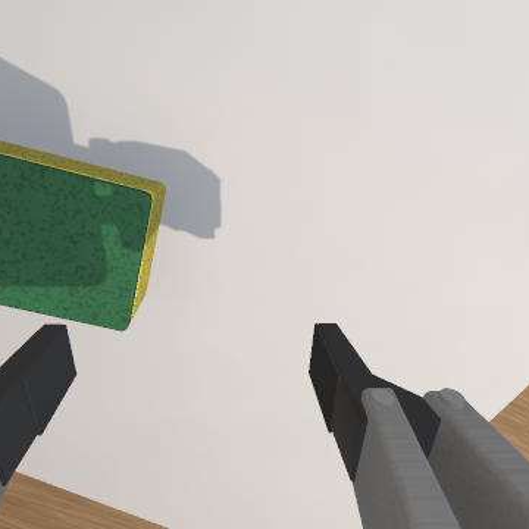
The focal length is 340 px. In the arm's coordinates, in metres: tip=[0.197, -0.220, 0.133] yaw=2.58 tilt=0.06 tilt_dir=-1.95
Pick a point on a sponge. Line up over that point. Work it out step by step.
Sponge: pixel (21, 227)
Going straight down, the gripper lands at: (207, 262)
Gap right in the image ~ -0.072 m
Gap up in the image ~ 0.029 m
Image right, in the arm's axes = (cos(yaw), sin(yaw)) = (cos(2.58), sin(2.58)) = (-0.846, 0.533)
Image up, in the arm's axes = (-sin(yaw), cos(yaw)) = (-0.533, -0.846)
Move = gap right * image right + gap up * image up = -0.072 * (-0.846, 0.533) + 0.029 * (-0.533, -0.846) = (0.045, -0.063) m
New position = tip + move = (0.197, -0.220) + (0.045, -0.063) = (0.242, -0.283) m
Length of the move = sqrt(0.045**2 + (-0.063)**2) = 0.077 m
Lined up before the move (within 0.02 m)? 0.077 >= 0.02, so no
